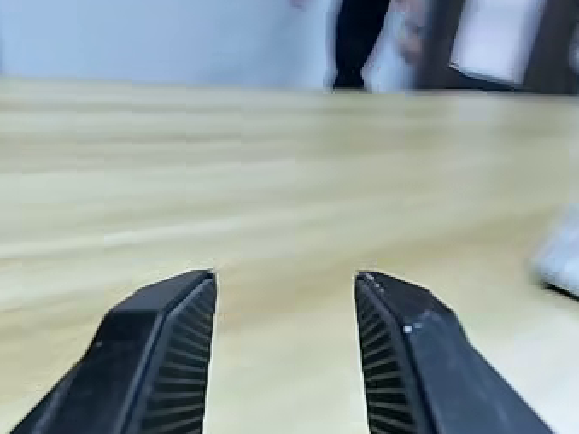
Depth estimate for the spot at pixel (198, 390), please. Use a full sentence.
The spot at pixel (198, 390) appears at a camera distance of 3.3 in.
Depth estimate for the spot at pixel (152, 304), please. Use a full sentence.
The spot at pixel (152, 304) appears at a camera distance of 3.0 in.
Depth estimate for the spot at pixel (366, 339), please. Use a full sentence.
The spot at pixel (366, 339) appears at a camera distance of 3.4 in.
Depth estimate for the spot at pixel (193, 368), please. Use a full sentence.
The spot at pixel (193, 368) appears at a camera distance of 3.2 in.
Depth estimate for the spot at pixel (110, 340), please. Use a full sentence.
The spot at pixel (110, 340) appears at a camera distance of 2.7 in.
Depth estimate for the spot at pixel (432, 387), please. Use a full sentence.
The spot at pixel (432, 387) appears at a camera distance of 2.4 in.
Please determine how far apart the spot at pixel (159, 347) and the spot at pixel (193, 368) are. Use a full sentence.
Measured point to point, the spot at pixel (159, 347) and the spot at pixel (193, 368) are 0.7 in apart.
Let me know the depth of the spot at pixel (159, 347). Use a full sentence.
The spot at pixel (159, 347) has a depth from the camera of 2.6 in.
